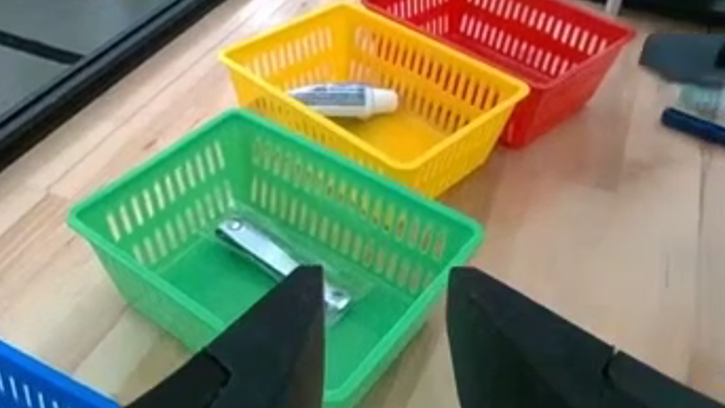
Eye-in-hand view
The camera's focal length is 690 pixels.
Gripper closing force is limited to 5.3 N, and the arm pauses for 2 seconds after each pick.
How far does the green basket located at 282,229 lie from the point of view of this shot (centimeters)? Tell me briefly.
Maybe 36.9 centimetres.

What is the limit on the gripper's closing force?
The gripper's closing force is limited to 5.3 N.

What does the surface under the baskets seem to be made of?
It seems to be made of wood, or something with a wood-look finish.

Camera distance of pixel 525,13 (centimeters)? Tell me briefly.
Maybe 50.4 centimetres.

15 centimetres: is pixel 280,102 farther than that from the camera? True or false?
True

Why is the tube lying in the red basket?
The tube is actually in the yellow basket, not the red one.

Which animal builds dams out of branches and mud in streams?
The beaver

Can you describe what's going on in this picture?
Several colorful slotted baskets sit on a light wood-look surface, with the dark fingers of a gripper reaching in from the bottom. One basket holds a shiny metal item in clear packaging and another holds a whitish tube. A few dark items are partly visible at the right.

